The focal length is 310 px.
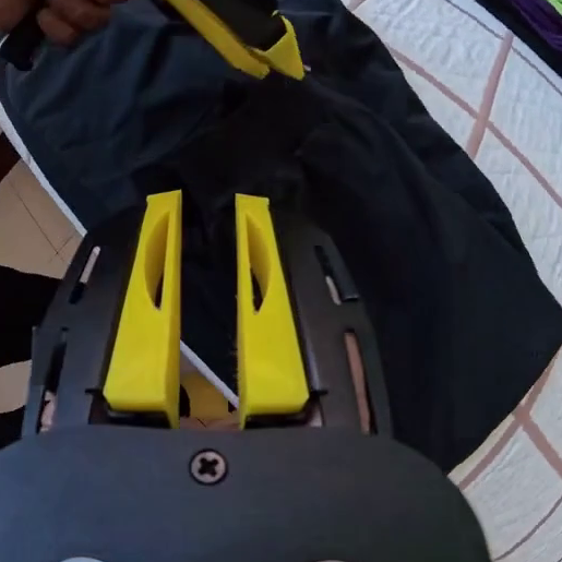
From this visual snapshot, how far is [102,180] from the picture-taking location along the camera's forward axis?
238mm

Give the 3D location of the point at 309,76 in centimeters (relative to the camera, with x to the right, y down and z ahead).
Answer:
(3.2, -17.7, 23.5)

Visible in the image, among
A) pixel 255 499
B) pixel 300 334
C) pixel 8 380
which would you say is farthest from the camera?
pixel 8 380

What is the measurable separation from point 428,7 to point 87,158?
1.592 ft

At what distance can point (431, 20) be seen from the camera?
0.293 meters

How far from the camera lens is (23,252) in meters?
0.855

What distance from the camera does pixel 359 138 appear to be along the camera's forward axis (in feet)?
0.746

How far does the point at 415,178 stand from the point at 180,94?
8.55 inches

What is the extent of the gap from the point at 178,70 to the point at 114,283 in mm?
261

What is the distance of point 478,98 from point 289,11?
0.233m

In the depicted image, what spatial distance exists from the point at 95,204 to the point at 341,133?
0.226m

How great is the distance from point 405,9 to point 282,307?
44.9cm

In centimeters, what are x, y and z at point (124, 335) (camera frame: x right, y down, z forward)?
(-3.8, 1.5, 7.0)

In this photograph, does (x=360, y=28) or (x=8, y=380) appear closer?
(x=360, y=28)

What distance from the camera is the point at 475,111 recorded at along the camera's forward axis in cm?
27.5

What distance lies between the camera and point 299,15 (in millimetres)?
232

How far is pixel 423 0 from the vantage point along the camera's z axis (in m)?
0.298

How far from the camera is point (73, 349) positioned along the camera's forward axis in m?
0.064

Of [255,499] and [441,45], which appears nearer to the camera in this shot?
[255,499]

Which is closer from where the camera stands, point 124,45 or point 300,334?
point 300,334

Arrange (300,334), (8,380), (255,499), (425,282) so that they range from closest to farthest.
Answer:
(255,499)
(300,334)
(425,282)
(8,380)

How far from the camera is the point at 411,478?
2.11 inches

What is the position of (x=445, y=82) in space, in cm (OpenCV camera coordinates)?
(19.8, -20.9, 27.8)
